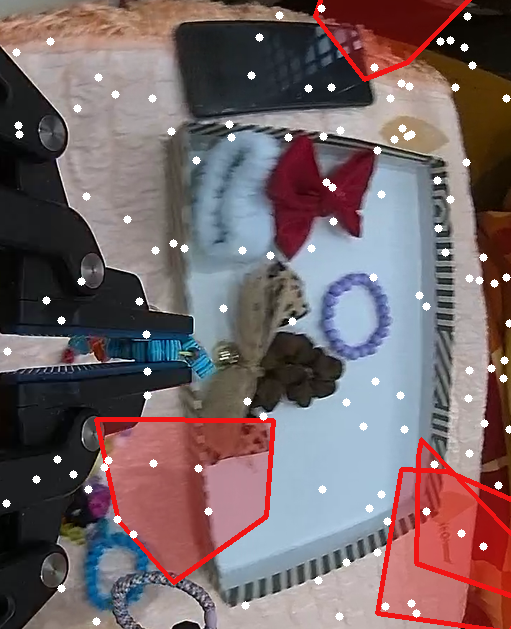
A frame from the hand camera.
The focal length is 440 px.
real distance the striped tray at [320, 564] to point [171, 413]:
17.6 centimetres
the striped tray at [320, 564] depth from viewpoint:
31.5 centimetres
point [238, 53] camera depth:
27.4 centimetres
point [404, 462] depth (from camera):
38.4 centimetres
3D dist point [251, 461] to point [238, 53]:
29.3 centimetres
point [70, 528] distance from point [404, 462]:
29.6 centimetres
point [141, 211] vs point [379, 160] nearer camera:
Point [141, 211]
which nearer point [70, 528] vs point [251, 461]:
Point [70, 528]
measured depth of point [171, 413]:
28.3 centimetres
